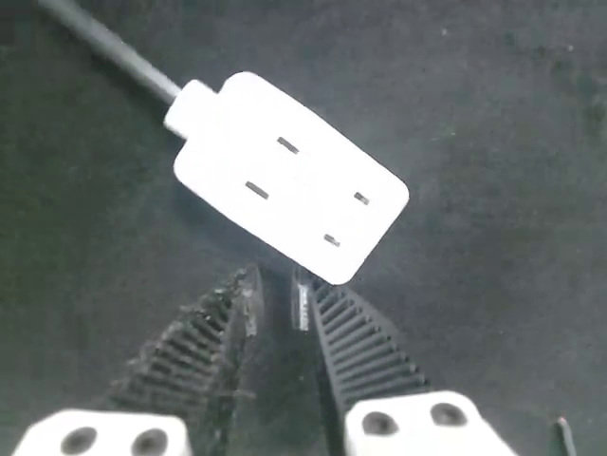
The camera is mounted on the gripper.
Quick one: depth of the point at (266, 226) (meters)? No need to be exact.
0.10 meters

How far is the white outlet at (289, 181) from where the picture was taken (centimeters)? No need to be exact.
10 centimeters

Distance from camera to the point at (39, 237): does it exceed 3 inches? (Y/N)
Y

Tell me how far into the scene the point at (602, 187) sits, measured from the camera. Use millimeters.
132 millimeters

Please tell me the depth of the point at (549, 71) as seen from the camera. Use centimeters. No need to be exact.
12 centimeters

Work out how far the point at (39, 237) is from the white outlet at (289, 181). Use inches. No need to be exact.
3 inches

